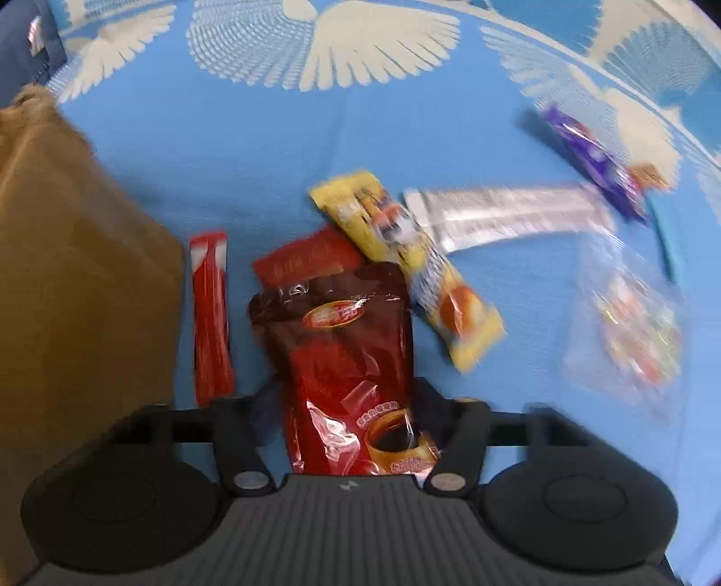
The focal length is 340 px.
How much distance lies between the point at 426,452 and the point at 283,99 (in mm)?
236

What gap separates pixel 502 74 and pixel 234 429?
0.309 meters

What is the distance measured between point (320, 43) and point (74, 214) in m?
0.240

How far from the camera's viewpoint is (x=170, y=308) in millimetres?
156

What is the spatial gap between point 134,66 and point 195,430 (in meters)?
0.346

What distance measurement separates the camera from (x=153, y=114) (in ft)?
0.661

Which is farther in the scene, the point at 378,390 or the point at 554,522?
the point at 378,390

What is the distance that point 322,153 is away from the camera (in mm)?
191

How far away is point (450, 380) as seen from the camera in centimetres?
16.2

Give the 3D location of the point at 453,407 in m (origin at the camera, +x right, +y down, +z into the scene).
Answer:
(0.032, 0.033, 0.098)

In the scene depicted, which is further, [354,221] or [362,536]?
[354,221]

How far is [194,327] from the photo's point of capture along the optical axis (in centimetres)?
16.6

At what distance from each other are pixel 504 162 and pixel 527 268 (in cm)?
7.6

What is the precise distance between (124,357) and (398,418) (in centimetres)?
12.2

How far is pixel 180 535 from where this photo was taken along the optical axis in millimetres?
40

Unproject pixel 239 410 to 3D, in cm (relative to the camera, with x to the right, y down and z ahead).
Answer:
(-3.2, 3.1, 8.9)

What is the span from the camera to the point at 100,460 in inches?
2.10

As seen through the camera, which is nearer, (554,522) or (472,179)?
(554,522)

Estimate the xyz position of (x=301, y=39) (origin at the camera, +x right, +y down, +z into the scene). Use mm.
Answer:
(-43, -222, 219)

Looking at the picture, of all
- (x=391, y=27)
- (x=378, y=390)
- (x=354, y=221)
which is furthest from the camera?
(x=391, y=27)

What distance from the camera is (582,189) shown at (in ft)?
0.626

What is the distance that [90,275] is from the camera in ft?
0.303

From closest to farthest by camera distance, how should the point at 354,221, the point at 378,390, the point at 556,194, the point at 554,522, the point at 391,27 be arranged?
the point at 554,522
the point at 378,390
the point at 354,221
the point at 556,194
the point at 391,27
